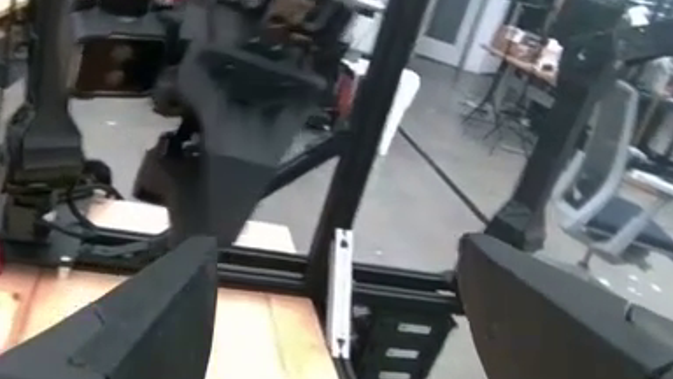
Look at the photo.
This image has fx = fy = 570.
Input: In this picture, how far from the camera is the spot at (558, 355) in cm? Reply in plain English.
Output: The distance from the camera to the spot at (558, 355) is 7.8 cm.
Input: In this picture, how far from the camera is the spot at (628, 220) in cm? Reply in plain English.
Output: The distance from the camera to the spot at (628, 220) is 245.4 cm.
Input: In this picture, how far from the camera is the spot at (284, 109) in cm? Reply in plain English.
Output: The distance from the camera to the spot at (284, 109) is 24.2 cm.
